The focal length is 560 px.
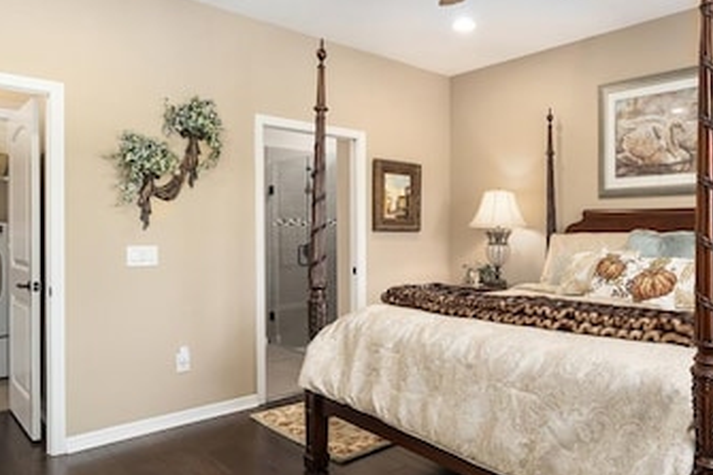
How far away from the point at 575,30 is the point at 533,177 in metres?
1.19

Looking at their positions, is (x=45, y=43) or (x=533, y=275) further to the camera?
(x=533, y=275)

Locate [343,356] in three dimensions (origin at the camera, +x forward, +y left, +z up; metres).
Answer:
(2.84, 0.03, -0.59)

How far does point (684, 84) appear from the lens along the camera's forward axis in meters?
3.37

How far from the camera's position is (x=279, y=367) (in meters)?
5.33

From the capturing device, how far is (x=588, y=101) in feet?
13.2

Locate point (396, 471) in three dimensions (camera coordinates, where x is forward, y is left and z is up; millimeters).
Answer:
(2909, -237, -1200)

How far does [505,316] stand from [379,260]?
257cm

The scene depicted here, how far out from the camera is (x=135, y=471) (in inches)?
126

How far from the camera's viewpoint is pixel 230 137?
404 centimetres

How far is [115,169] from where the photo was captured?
3.67 metres

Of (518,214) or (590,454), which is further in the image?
(518,214)

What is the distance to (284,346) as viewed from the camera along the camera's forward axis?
6352 mm

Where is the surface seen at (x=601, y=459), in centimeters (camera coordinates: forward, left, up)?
(164, -77, -69)

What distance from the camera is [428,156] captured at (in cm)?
513

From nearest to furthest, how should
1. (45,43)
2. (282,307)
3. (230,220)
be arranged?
(45,43)
(230,220)
(282,307)

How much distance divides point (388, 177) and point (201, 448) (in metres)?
2.48

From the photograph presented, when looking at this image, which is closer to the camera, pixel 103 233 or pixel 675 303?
pixel 675 303

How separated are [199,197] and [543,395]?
278 cm

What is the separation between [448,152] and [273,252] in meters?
2.61

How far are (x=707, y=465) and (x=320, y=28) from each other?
3.78 m

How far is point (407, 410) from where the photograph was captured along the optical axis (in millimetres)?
2410

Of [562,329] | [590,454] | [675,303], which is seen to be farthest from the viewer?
[675,303]
